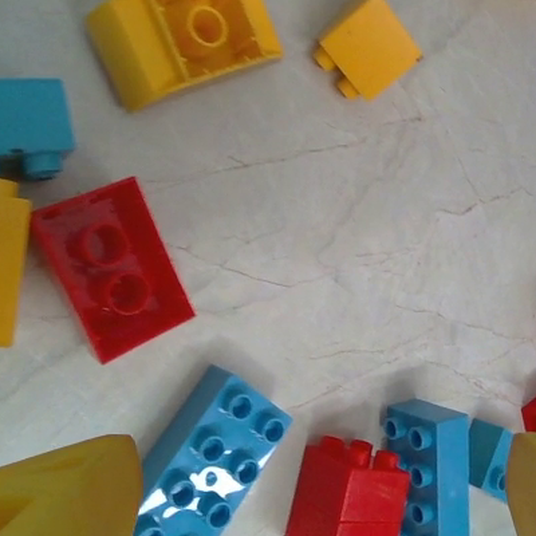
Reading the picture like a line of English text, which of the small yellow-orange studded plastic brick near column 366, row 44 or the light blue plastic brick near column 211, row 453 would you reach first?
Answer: The light blue plastic brick.
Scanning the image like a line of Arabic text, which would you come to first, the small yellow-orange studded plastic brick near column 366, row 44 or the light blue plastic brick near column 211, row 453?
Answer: The small yellow-orange studded plastic brick.
